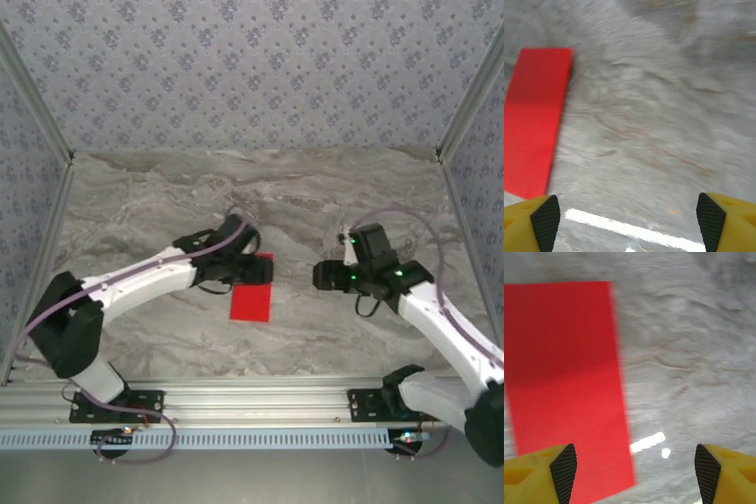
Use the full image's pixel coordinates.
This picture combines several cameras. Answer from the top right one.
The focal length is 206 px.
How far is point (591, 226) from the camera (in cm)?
22.9
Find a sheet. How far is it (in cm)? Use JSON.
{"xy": [531, 120], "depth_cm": 26.2}
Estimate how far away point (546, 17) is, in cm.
27.3
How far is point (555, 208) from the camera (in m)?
0.09
